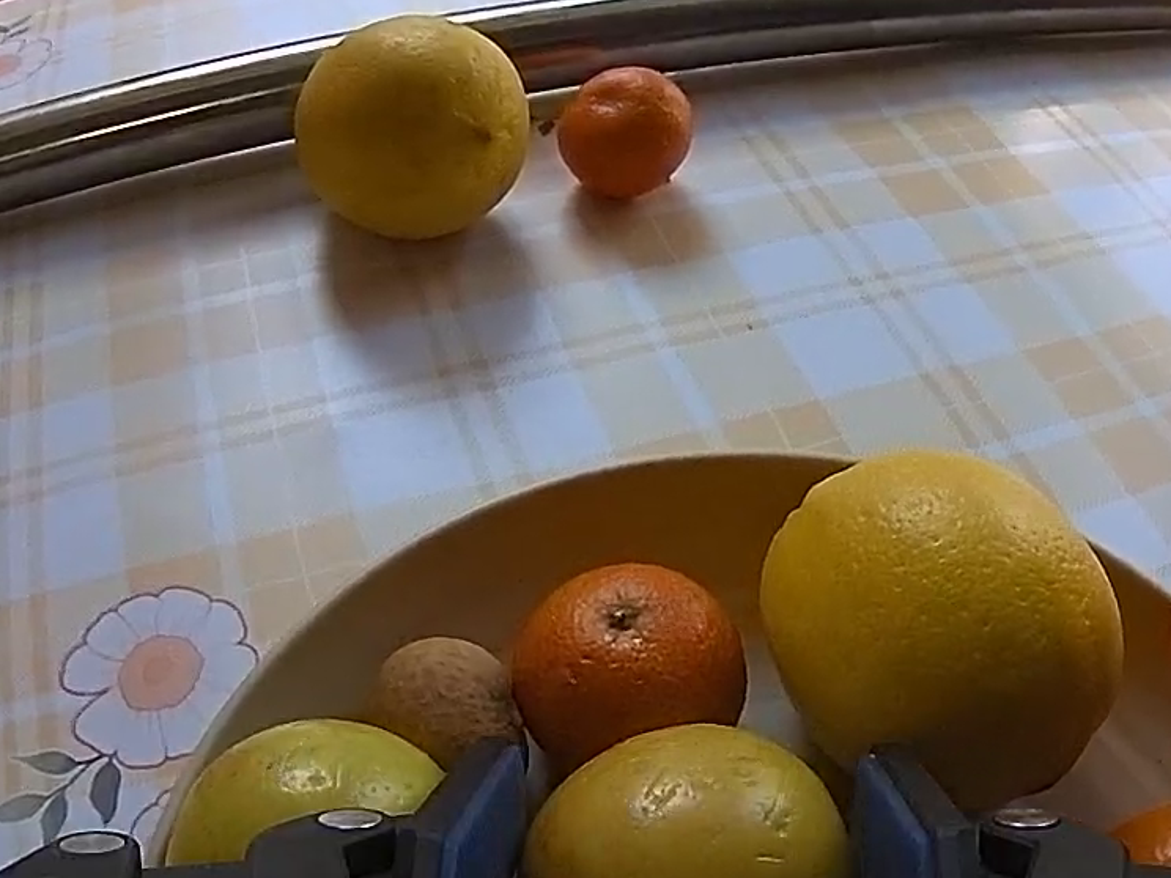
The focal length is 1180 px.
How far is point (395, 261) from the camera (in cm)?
28.7
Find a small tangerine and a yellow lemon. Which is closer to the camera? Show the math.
Small tangerine: pixel (624, 132), depth: about 29.2 cm
Yellow lemon: pixel (411, 125), depth: about 25.7 cm
Depths: 25.7 < 29.2
Closer: yellow lemon
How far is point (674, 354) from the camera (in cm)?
27.3
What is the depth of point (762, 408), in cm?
26.4
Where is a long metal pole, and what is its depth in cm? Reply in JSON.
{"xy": [863, 5], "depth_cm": 35.4}
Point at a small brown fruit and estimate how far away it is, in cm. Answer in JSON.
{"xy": [436, 700], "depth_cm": 17.9}
